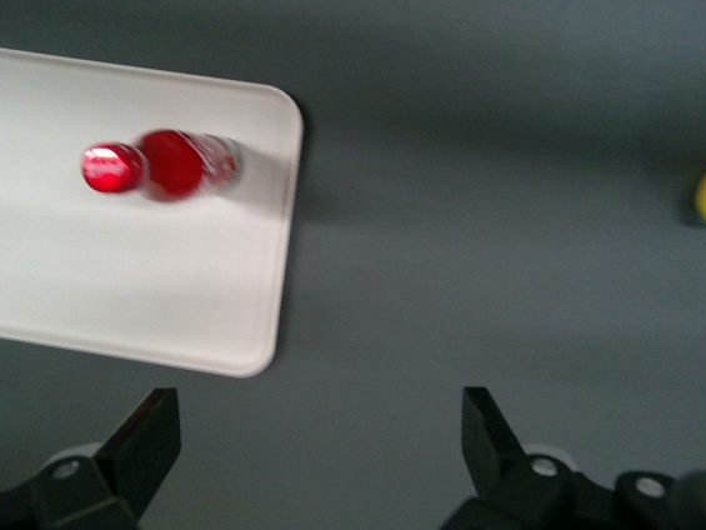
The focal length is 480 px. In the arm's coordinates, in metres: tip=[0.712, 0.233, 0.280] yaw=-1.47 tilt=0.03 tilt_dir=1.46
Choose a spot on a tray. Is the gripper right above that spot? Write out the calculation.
Tray: pixel (90, 268)
Spot straight below the gripper: (346, 249)
Offset right in the picture ≈ -0.244 m
Offset up in the picture ≈ -0.016 m
Picture right, in the arm's axes = (cos(yaw), sin(yaw)) = (cos(-1.47), sin(-1.47)) = (0.101, -0.995)
Picture up, in the arm's axes = (-sin(yaw), cos(yaw)) = (0.995, 0.101)
Move = offset right · picture right + offset up · picture up = -0.244 · (0.101, -0.995) + (-0.016) · (0.995, 0.101) = (-0.041, 0.241) m
New position = tip + move = (0.712, 0.233) + (-0.041, 0.241) = (0.671, 0.474) m
Length of the move = √((-0.041)² + 0.241²) = 0.244 m
Lined up (within 0.02 m)? 0.244 ≥ 0.02, so no
